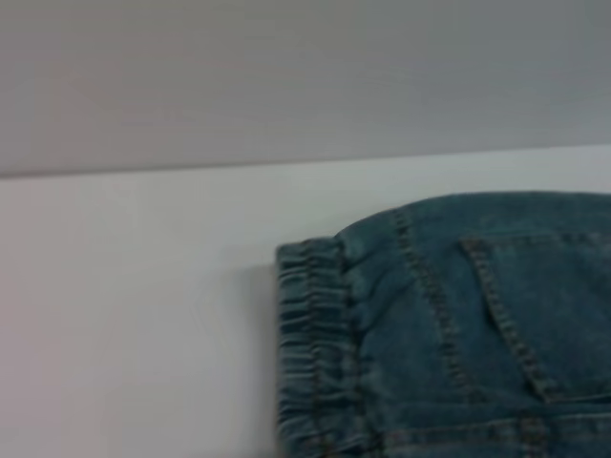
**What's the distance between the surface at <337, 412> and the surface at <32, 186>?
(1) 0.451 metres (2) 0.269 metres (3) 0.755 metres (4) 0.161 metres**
(2) 0.269 metres

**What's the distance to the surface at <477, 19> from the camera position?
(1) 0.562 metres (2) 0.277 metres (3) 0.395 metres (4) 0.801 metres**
(3) 0.395 metres

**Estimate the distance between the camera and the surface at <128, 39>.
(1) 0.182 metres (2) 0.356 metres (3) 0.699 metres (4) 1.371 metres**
(2) 0.356 metres

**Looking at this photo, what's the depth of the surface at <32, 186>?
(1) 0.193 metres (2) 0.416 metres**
(2) 0.416 metres

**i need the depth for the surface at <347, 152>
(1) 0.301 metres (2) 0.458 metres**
(2) 0.458 metres

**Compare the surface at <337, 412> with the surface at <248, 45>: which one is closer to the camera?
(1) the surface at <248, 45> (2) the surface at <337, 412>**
(2) the surface at <337, 412>

